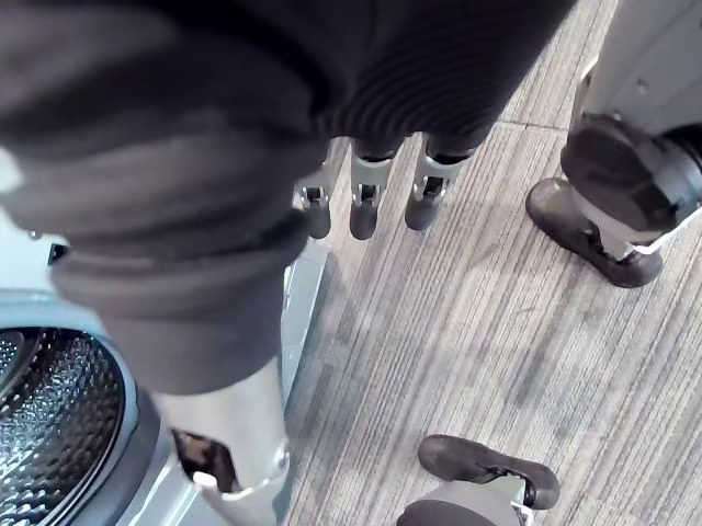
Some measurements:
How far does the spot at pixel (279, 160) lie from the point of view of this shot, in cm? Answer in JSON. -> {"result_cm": 5.3}
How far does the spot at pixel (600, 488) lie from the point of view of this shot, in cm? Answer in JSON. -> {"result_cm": 45.5}
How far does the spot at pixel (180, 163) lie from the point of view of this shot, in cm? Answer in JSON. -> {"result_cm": 4.7}
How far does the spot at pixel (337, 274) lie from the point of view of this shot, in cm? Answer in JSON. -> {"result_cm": 61.7}
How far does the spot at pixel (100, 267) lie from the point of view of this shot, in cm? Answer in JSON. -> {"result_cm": 5.4}
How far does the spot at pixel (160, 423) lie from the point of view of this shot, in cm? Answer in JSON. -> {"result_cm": 38.9}
